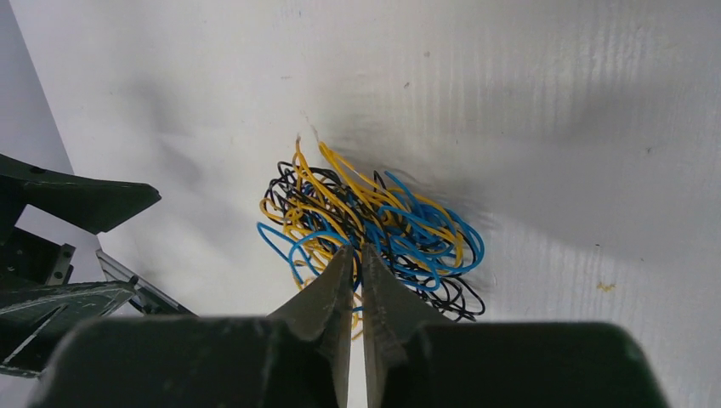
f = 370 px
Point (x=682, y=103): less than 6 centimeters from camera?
no
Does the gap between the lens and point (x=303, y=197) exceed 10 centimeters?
yes
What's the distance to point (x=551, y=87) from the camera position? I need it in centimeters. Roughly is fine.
Approximately 14 centimeters.
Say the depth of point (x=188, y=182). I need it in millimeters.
Looks like 353 millimeters.
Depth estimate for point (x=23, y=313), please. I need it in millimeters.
Estimated at 208 millimeters.
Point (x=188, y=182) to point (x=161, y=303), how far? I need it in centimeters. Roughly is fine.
28 centimeters
